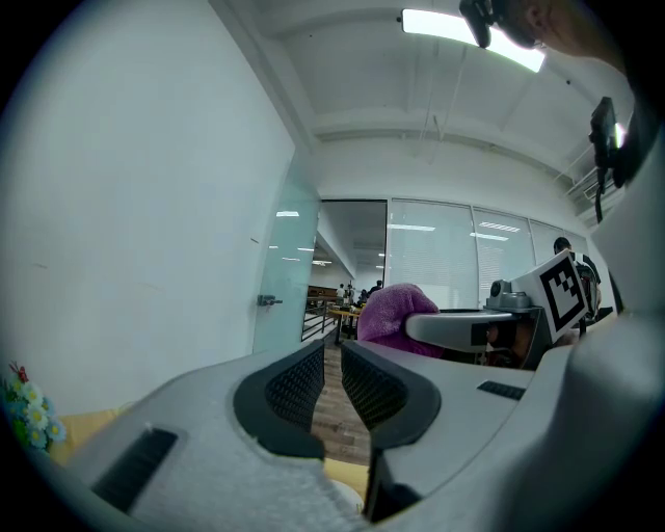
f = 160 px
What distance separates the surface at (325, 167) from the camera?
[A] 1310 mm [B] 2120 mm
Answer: [B] 2120 mm
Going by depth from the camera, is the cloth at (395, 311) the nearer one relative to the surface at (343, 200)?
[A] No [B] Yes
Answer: [B] Yes
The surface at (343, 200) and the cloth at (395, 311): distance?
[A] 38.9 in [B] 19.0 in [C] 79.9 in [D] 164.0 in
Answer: [C] 79.9 in
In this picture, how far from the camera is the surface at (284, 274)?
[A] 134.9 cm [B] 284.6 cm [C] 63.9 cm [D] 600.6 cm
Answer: [A] 134.9 cm
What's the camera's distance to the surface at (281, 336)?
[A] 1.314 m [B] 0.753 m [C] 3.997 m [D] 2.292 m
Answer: [A] 1.314 m
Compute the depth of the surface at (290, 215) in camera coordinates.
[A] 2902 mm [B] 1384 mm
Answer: [B] 1384 mm
